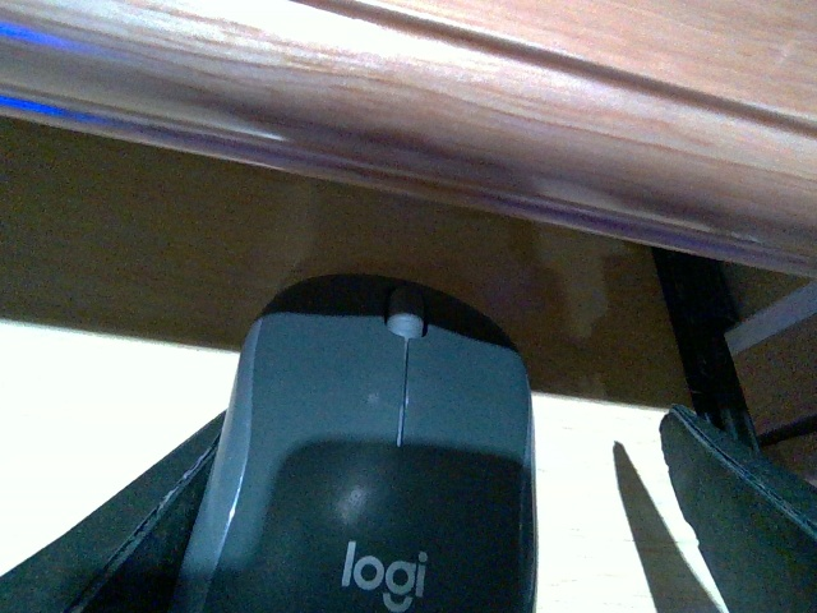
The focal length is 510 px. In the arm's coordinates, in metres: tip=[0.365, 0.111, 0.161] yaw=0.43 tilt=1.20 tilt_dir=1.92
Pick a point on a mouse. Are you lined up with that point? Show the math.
Mouse: at (375, 474)
Spot straight below the gripper: (448, 426)
Gap right in the image ≈ -0.016 m
Gap up in the image ≈ -0.015 m
Image right, in the arm's axes = (cos(yaw), sin(yaw)) = (cos(0.43), sin(0.43)) = (0.909, 0.417)
Image up, in the arm's axes = (-sin(yaw), cos(yaw)) = (-0.417, 0.909)
Move = gap right * image right + gap up * image up = -0.016 * (0.909, 0.417) + (-0.015) * (-0.417, 0.909) = (-0.008, -0.020) m
Goal = tip + move = (0.365, 0.111) + (-0.008, -0.020) = (0.357, 0.091) m
Length of the move = sqrt((-0.008)^2 + (-0.020)^2) = 0.022 m
Lined up (within 0.02 m)? 0.022 >= 0.02, so no
